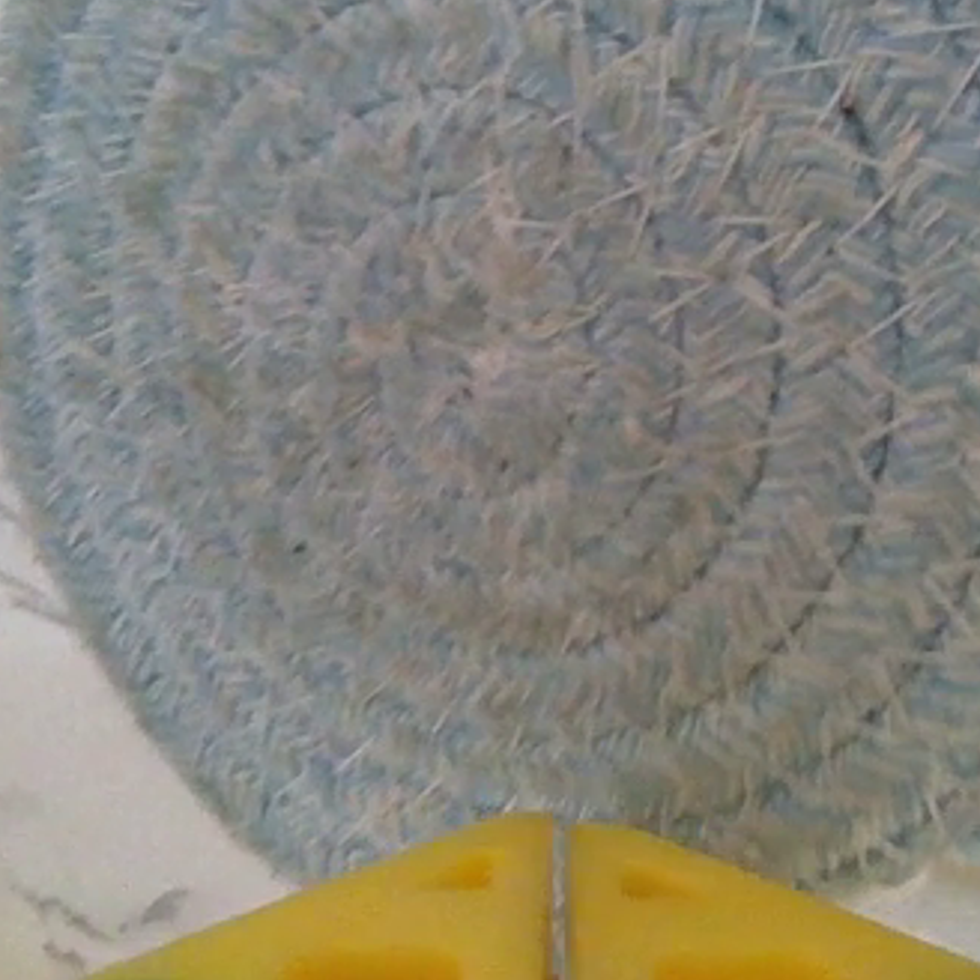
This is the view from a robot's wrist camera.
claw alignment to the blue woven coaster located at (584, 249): Right: 0 inches; up: 2 inches.
